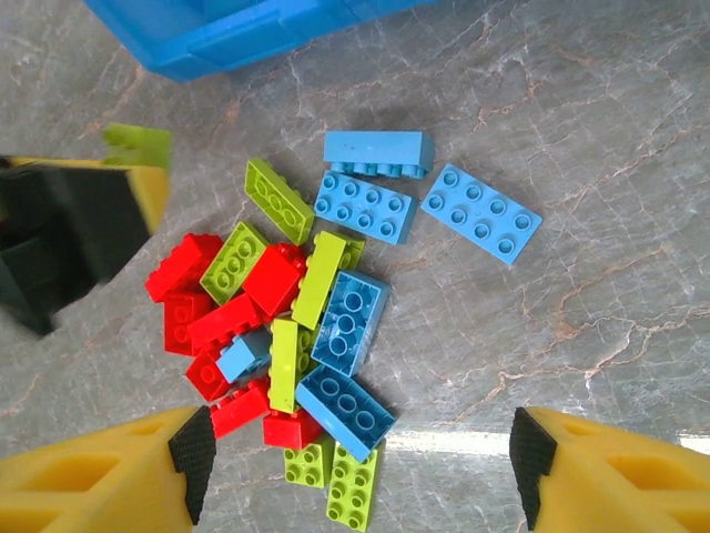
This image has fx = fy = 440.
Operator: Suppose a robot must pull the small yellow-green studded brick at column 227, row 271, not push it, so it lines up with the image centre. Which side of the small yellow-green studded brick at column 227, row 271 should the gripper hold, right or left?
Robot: Right
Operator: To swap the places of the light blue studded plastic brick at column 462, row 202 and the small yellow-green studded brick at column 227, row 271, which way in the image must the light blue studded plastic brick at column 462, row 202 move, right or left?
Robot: Left
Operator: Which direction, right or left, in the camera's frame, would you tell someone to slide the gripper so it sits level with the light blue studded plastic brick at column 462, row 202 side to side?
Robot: Right
